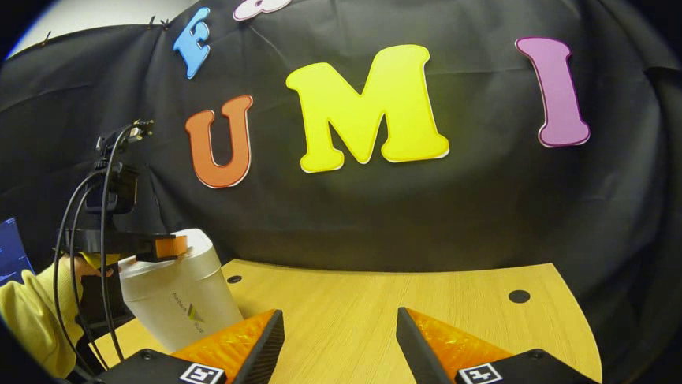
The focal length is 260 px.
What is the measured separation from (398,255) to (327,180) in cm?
29.4

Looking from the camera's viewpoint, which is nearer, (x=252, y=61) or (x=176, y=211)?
(x=252, y=61)

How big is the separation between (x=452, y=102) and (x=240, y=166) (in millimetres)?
630

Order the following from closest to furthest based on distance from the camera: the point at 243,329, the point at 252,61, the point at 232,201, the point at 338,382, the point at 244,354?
the point at 244,354 < the point at 243,329 < the point at 338,382 < the point at 252,61 < the point at 232,201

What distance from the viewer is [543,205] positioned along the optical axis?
1.575ft

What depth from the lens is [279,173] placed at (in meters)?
0.688

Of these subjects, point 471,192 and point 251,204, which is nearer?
point 471,192

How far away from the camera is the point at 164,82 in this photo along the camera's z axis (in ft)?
2.729

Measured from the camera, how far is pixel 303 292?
63.2cm

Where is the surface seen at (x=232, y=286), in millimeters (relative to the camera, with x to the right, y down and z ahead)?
(-339, 332, 685)

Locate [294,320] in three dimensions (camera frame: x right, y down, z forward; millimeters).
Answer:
(-109, 338, 508)

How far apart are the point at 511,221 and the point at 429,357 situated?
0.586 m

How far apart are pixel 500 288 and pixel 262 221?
0.713m

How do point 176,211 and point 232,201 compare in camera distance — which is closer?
point 232,201

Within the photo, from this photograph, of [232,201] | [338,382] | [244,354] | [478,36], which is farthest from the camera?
[232,201]

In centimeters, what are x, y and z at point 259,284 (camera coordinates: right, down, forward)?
(-24.9, 31.8, 69.4)

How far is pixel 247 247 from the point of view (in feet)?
2.692

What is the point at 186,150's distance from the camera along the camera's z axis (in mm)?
835

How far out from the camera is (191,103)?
2.578ft

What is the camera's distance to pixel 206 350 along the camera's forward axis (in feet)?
0.272

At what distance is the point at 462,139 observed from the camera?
50.8 cm

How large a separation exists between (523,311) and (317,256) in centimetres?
58.8

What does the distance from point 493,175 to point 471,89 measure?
0.754ft
